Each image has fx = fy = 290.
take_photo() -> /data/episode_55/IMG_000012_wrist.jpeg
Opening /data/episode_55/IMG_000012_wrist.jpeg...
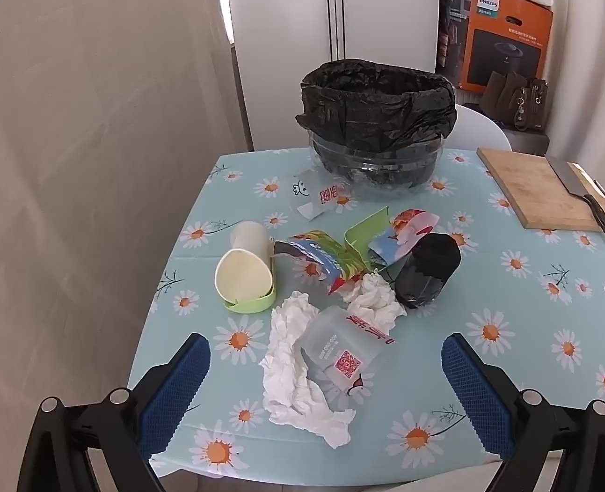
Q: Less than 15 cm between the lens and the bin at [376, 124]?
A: no
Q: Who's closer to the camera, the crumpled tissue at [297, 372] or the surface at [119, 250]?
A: Closer: the crumpled tissue at [297, 372]
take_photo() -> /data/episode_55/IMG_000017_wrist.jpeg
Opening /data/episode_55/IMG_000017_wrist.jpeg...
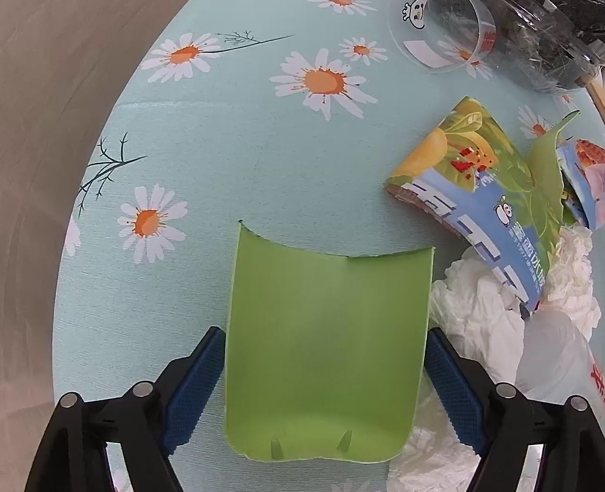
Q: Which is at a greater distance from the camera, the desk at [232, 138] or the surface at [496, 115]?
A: the surface at [496, 115]
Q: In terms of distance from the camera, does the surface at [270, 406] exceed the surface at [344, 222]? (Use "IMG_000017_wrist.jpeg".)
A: no
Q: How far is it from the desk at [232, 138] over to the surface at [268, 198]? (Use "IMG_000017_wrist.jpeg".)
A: That's roughly 4.2 cm.
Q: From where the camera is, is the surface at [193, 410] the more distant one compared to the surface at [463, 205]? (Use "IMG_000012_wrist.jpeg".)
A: no
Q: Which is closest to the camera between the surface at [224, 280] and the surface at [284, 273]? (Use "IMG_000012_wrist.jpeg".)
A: The surface at [224, 280], it seems.
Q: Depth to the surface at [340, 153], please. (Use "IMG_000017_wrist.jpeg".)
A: It's roughly 14.8 cm from the lens.
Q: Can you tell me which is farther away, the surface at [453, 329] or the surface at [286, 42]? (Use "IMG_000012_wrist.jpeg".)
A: The surface at [286, 42].
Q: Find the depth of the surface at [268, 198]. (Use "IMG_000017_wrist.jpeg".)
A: That's 13.8 cm.
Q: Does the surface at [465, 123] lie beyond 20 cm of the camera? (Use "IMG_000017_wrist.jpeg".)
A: no
